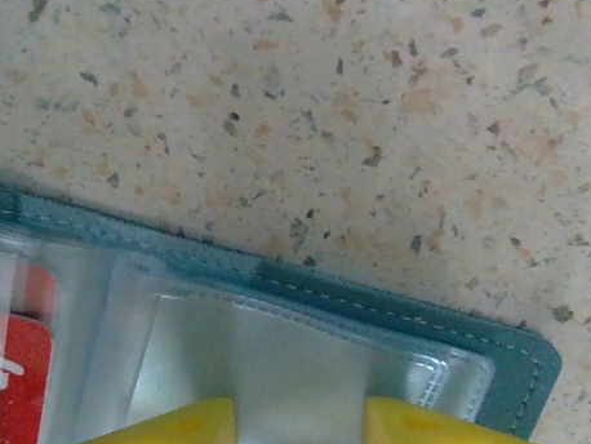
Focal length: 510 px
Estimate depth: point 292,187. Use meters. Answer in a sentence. Along the camera's viewing axis, point 292,187 is 0.087 m out.
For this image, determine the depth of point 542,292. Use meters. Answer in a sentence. The distance from the camera to point 542,292 is 0.091 m.
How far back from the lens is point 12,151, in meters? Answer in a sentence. From the viewpoint of this photo, point 12,151 is 0.086 m away.
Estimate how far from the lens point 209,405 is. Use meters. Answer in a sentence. In camera coordinates, point 209,405 has a depth of 0.084 m.
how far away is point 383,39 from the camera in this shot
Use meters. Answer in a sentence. Point 383,39 is at a depth of 0.081 m.
